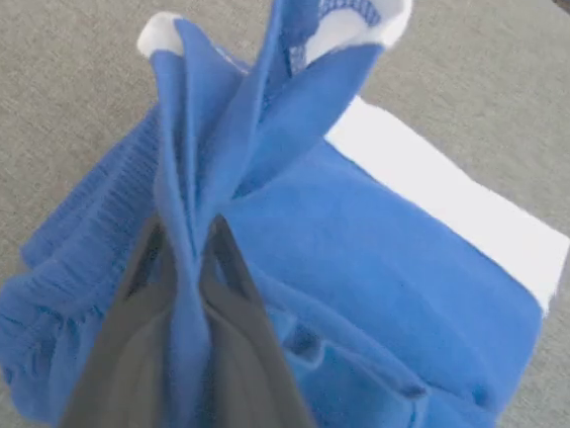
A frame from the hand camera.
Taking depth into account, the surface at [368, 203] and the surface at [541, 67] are 15.0 cm apart.
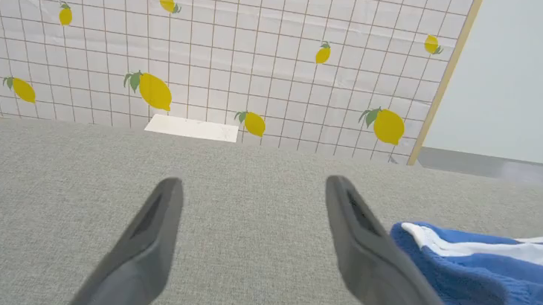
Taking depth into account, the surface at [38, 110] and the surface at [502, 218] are 101.7 cm apart.
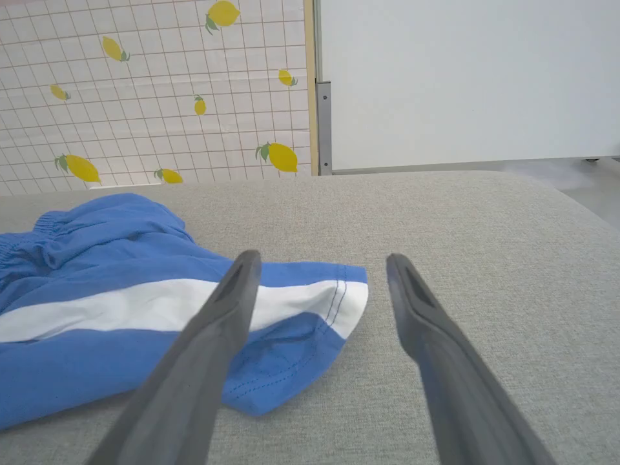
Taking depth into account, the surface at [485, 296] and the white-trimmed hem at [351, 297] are 12.4 cm apart.
